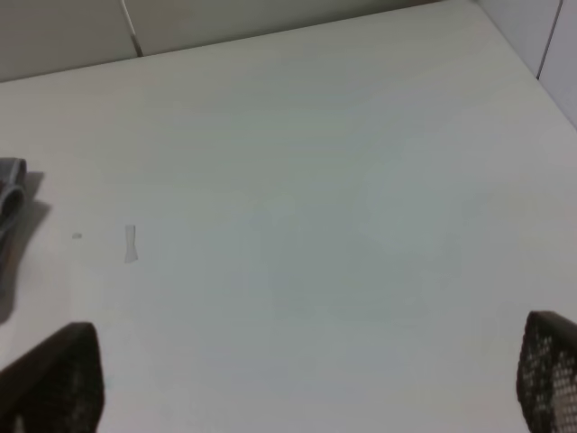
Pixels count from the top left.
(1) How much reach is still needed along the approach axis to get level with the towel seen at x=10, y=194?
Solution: Something like 36.8 centimeters.
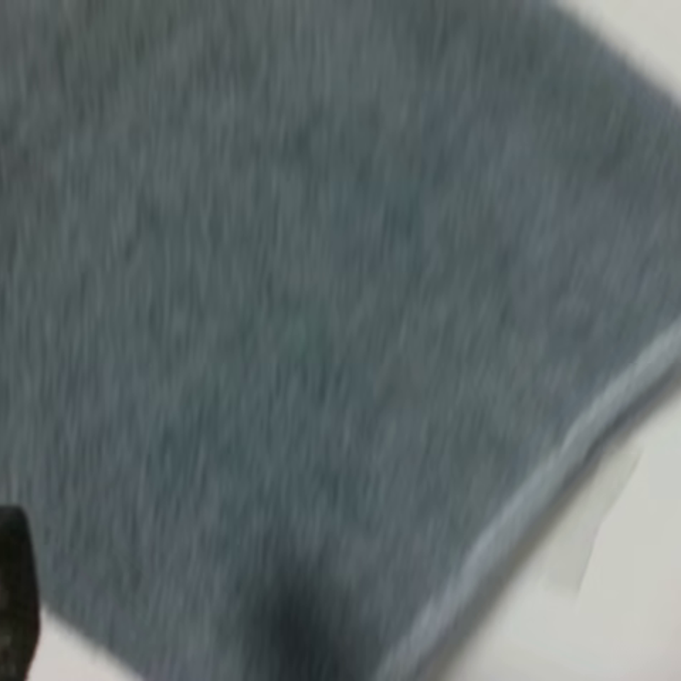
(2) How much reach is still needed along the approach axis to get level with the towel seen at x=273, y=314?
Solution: Something like 7.8 centimeters.
